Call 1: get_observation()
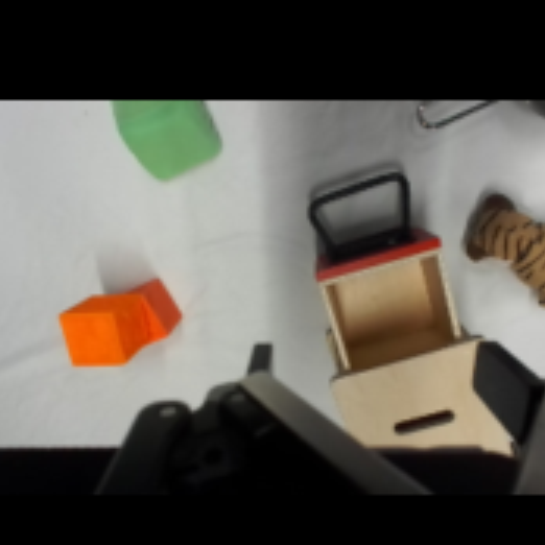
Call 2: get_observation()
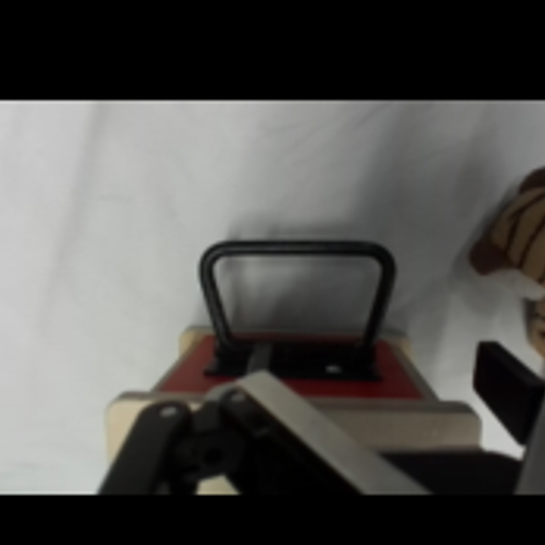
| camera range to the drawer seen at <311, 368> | 7.9 inches |
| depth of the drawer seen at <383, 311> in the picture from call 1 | 17.6 inches |
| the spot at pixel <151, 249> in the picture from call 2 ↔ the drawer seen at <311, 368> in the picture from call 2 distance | 5.1 inches |
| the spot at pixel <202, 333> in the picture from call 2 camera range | 9.8 inches |
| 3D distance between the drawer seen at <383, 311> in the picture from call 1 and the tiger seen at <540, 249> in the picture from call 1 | 6.8 inches |
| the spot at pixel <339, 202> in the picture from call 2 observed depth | 9.5 inches |
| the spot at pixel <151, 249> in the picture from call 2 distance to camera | 10.0 inches |
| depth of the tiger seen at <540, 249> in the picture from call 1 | 14.0 inches |
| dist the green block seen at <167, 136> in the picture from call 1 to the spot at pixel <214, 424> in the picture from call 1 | 13.0 inches |
